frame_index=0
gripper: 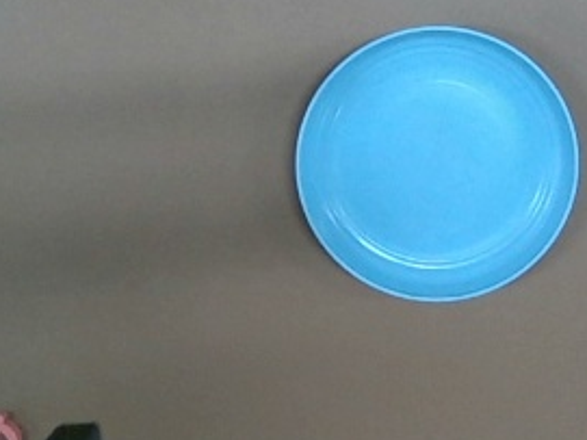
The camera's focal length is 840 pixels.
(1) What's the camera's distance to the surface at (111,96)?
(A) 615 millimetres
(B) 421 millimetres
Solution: (A)
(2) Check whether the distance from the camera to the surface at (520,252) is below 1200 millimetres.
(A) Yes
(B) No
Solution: (A)
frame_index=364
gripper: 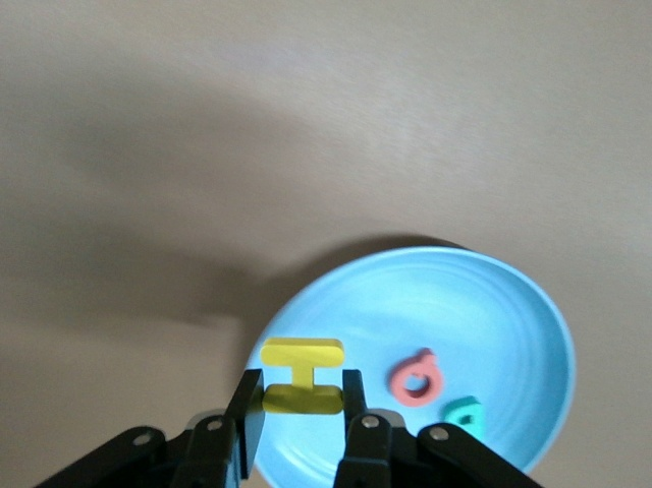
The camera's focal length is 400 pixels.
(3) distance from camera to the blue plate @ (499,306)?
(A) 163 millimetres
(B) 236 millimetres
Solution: (B)
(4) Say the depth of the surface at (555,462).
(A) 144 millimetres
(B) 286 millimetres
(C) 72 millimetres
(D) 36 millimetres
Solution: (B)
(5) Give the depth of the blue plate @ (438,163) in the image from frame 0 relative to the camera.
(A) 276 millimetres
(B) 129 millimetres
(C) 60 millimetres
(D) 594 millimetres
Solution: (D)
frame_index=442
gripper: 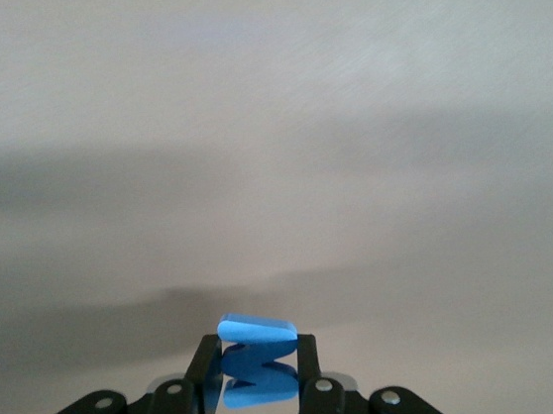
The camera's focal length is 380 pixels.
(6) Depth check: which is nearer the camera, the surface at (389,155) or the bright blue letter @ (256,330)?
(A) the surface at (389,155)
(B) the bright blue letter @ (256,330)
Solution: (B)
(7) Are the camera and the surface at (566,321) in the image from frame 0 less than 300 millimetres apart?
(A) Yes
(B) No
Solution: (B)
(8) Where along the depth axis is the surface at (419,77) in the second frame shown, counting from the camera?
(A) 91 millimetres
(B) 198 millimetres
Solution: (B)
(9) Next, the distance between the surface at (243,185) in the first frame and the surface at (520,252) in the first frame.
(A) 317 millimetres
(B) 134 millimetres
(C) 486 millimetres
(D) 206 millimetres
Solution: (D)
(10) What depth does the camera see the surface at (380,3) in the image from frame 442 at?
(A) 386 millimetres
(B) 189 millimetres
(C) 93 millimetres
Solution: (B)
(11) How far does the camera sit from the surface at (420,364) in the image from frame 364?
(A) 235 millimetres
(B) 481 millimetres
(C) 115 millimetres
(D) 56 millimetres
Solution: (A)
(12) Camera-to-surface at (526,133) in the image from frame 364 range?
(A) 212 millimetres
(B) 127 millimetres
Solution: (A)
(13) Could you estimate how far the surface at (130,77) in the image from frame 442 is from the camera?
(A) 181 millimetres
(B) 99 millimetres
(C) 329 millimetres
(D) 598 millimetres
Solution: (A)
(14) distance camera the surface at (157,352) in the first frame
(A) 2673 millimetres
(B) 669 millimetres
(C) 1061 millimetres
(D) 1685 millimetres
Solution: (B)
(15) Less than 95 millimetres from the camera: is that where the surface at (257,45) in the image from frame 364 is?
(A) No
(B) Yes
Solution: (A)
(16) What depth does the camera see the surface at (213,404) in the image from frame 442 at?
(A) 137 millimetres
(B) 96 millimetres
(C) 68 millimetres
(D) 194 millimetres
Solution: (A)
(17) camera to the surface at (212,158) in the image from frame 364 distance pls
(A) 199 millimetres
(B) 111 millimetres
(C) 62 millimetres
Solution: (A)
